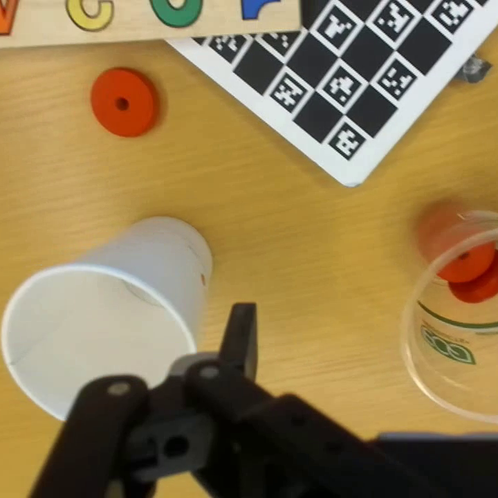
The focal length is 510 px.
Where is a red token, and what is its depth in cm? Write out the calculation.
Pixel: (122, 90)
Edge pixels: (124, 68), (124, 136)
Span in pixels = 136 − 68 = 68 px
Physical span ≈ 3.6 cm
Distance from the camera = focal length × physical span / span in pixels = 510 × 3.6 / 68 = 27.0 cm
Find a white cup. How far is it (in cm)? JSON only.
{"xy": [104, 312], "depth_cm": 29.0}
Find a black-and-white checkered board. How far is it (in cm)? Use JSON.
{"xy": [338, 80], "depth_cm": 26.3}
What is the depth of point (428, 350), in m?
0.246
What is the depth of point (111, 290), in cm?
30.9
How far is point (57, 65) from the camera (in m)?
0.282
